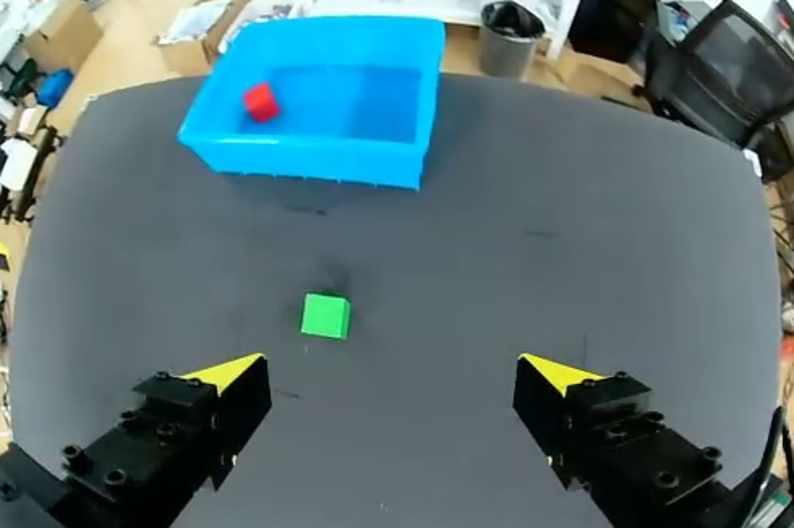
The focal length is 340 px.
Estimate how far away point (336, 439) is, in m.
0.23
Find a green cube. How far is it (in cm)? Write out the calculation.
Pixel: (326, 318)
Endpoints: (302, 312), (350, 319)
Span in the image = √((350 - 302)² + (319 - 312)²) = 49 px
Real span ≈ 3.6 cm
Depth = focal length · real span / span in the image = 340 · 3.6 / 49 = 25.0 cm
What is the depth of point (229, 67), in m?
0.29
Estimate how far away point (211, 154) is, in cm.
27.6
